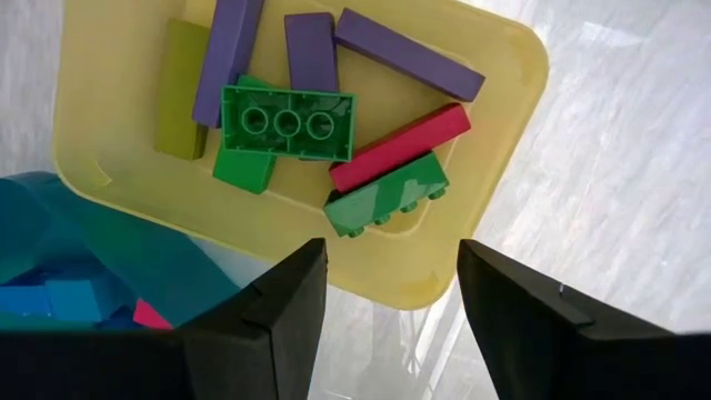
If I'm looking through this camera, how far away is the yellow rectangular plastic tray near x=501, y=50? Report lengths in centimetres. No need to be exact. 19
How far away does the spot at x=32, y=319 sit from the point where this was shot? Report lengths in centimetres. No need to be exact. 24
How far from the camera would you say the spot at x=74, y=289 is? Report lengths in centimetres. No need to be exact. 22
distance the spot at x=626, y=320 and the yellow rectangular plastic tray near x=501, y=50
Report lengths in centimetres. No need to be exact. 17
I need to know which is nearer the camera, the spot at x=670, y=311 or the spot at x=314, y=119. spot at x=314, y=119
